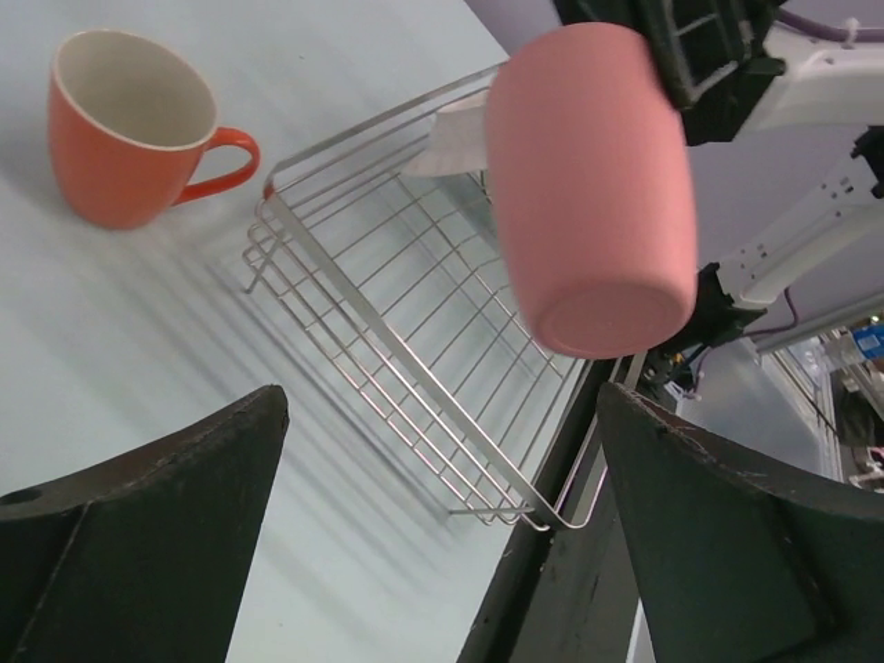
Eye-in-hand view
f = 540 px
Operator: Still short of the orange mug at (x=133, y=113) after the jaws advance 20 inches straight ahead?
Robot: no
Operator: Euclidean distance, fingertips → the pink cup?
Robot: 3.6 inches
Operator: What's the sideways correction so the jaws line up with the orange mug at (x=133, y=113)?
Robot: left: 7.9 inches
